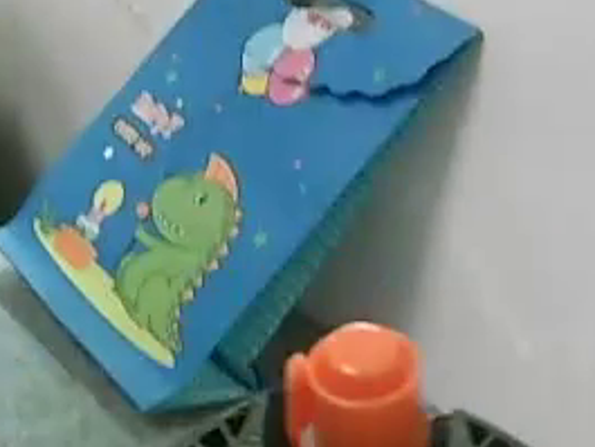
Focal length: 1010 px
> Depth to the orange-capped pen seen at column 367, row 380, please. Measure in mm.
In this image, the depth of the orange-capped pen seen at column 367, row 380 is roughly 120 mm.
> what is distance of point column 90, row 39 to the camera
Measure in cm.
Seen from the camera, point column 90, row 39 lies at a depth of 84.6 cm.
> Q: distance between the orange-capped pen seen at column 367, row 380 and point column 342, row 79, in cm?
The estimated distance from point column 342, row 79 to the orange-capped pen seen at column 367, row 380 is 44.7 cm.
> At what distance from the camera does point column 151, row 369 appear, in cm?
The estimated depth of point column 151, row 369 from the camera is 53.1 cm.
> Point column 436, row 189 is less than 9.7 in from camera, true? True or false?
False
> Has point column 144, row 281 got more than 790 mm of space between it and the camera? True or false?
False
